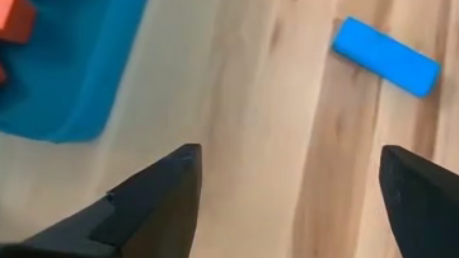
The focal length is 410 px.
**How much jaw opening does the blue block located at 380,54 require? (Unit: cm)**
~2.6 cm

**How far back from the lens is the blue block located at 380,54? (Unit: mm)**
~294 mm

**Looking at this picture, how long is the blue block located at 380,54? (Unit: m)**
~0.076 m

